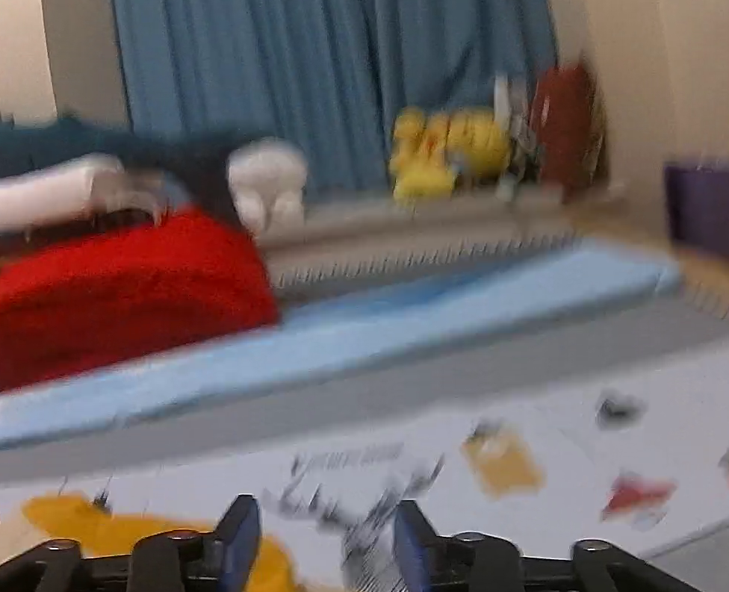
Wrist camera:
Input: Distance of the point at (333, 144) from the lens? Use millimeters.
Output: 2052 mm.
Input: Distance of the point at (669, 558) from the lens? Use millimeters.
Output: 349 mm.
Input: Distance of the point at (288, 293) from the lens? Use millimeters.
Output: 1366 mm.
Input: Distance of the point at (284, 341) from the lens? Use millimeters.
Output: 912 mm.
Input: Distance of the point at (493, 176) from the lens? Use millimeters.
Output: 1552 mm.
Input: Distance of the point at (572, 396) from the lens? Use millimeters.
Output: 640 mm.
